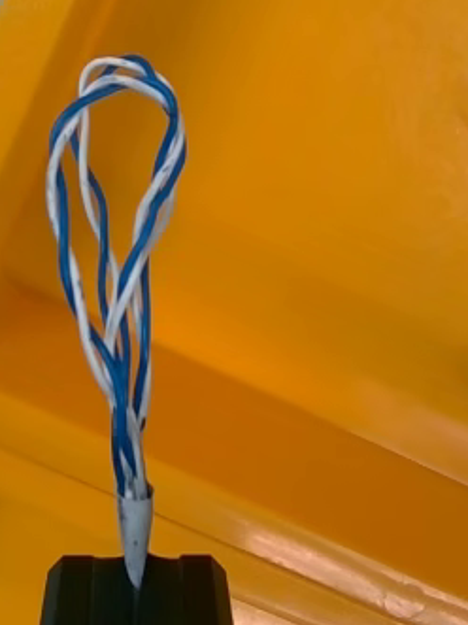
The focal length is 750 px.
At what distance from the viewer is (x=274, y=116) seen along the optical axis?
0.240 metres

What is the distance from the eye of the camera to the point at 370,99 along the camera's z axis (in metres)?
0.240

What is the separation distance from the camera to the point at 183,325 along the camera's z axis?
0.265 m

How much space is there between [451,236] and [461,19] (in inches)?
2.79

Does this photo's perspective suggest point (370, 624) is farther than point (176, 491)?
Yes

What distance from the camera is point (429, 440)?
0.948 ft

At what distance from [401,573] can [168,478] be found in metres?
0.073

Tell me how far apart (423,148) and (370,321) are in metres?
0.062

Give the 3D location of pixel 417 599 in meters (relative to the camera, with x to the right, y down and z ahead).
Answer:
(0.052, 0.081, 0.233)

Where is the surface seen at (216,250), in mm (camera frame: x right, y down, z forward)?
(-6, -22, 256)

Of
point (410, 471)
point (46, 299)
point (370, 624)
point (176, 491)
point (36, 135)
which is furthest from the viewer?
point (410, 471)

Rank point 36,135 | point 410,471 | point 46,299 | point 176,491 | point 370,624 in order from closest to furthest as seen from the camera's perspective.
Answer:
point 36,135 → point 176,491 → point 370,624 → point 46,299 → point 410,471

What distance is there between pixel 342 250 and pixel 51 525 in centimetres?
15.1

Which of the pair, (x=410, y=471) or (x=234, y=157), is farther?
(x=410, y=471)

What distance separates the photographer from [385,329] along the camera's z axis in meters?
0.271

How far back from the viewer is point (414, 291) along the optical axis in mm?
266

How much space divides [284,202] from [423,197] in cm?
4.6

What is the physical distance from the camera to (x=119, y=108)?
0.771 ft

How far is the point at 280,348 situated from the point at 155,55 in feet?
0.362

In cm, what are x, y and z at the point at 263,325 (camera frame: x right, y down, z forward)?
(1.0, 0.4, 26.7)

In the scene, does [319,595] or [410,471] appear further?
[410,471]

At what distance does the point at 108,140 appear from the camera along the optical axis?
0.783 ft

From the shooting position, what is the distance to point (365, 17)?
0.756ft
